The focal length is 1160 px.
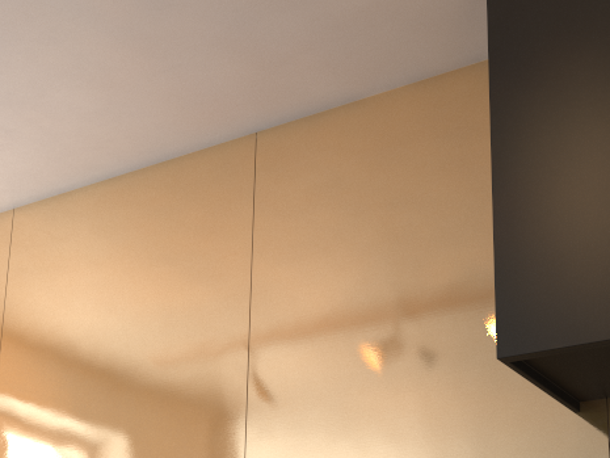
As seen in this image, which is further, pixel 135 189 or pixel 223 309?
pixel 135 189

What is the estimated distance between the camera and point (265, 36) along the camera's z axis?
3.28m

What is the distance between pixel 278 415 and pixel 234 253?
0.57m

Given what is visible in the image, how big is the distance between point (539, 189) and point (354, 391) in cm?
90

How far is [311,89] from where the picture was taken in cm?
352

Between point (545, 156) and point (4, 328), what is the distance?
2.23 m

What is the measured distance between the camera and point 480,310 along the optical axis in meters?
3.06

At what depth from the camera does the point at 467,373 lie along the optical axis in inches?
119

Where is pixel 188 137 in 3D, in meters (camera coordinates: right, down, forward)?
(-0.37, -0.29, 3.78)

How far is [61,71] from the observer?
346 cm

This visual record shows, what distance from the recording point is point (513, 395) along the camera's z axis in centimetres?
292

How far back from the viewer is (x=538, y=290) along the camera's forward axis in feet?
8.08

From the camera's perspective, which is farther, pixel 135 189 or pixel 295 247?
pixel 135 189

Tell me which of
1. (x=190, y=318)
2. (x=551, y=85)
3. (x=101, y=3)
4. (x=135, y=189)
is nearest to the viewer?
(x=551, y=85)

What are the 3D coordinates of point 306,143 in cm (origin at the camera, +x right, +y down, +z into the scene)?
(0, -25, 362)

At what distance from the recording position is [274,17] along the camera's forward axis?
3.20m

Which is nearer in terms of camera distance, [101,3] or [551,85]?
[551,85]

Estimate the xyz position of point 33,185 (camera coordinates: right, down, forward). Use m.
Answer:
(-0.95, -0.15, 4.11)

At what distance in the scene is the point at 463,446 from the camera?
2.94 meters

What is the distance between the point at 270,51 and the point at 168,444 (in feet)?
3.89

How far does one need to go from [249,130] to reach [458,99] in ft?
2.35

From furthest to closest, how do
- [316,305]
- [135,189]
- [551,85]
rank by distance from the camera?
[135,189], [316,305], [551,85]

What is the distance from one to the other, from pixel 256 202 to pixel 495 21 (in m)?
1.11
